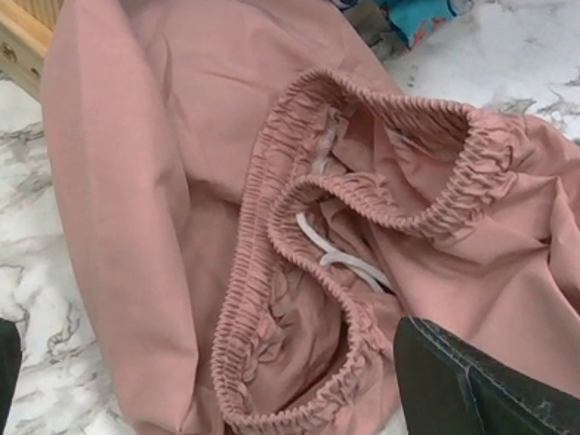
What's the depth to the spot at (304, 45)?
Answer: about 0.388m
What's the depth to the spot at (267, 166)?
Answer: about 0.371m
What's the depth to the spot at (213, 329)?
Answer: about 0.343m
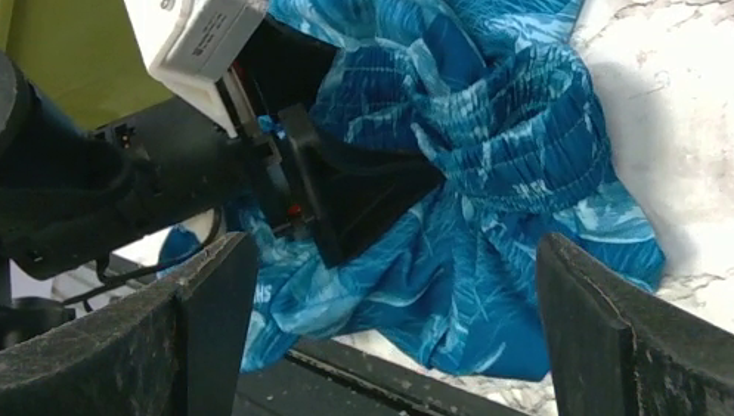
What's the depth to the spot at (268, 294)?
Answer: about 0.332m
What's the depth to the spot at (392, 136)?
Answer: about 0.325m
What's the depth to the spot at (266, 39)?
Answer: about 0.312m
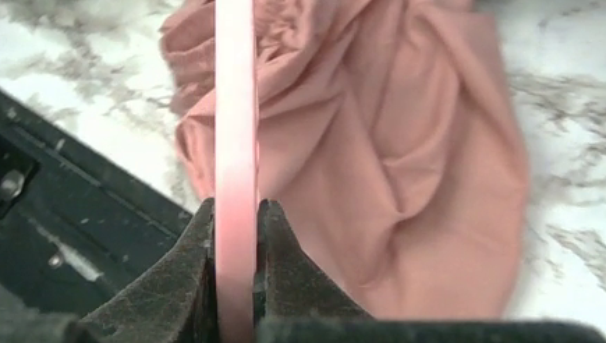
What's the depth to the spot at (56, 36)?
Answer: about 0.623m
What's the depth to the spot at (503, 159)?
Answer: about 0.395m
What's the depth to the spot at (81, 9)?
Answer: about 0.620m
